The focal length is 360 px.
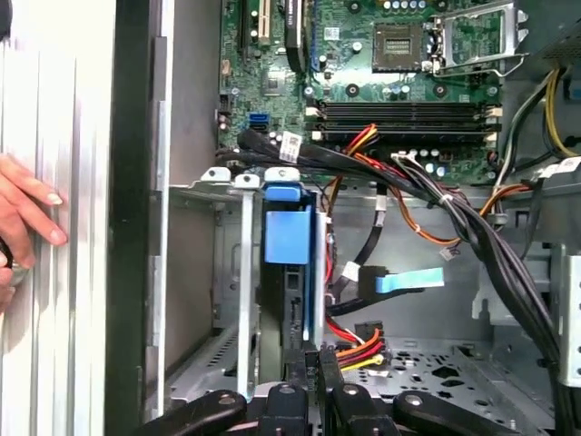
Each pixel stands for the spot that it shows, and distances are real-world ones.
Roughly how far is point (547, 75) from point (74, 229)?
0.451m

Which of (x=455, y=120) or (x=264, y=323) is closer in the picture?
(x=264, y=323)

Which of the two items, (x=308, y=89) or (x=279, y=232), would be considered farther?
(x=308, y=89)

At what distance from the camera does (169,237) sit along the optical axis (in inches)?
9.18

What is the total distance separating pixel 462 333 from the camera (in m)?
0.324

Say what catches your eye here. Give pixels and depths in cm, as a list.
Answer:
- disk [289,234]: 18.1 cm

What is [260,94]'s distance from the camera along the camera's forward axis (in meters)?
0.323

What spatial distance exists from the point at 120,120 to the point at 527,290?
242 millimetres

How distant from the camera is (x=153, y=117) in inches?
6.88

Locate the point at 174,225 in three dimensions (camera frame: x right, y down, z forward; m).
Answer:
(-0.077, 0.003, 0.244)

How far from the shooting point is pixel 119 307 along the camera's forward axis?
0.562ft

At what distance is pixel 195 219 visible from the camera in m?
0.287

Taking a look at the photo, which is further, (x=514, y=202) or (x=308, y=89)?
(x=308, y=89)

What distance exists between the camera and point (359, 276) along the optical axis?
6.01 inches

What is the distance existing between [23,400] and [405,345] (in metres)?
0.384

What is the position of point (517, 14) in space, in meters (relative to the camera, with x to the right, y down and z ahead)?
(0.179, -0.162, 0.278)

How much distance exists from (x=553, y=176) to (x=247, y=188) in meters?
0.197

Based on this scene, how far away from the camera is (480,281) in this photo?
26.4cm
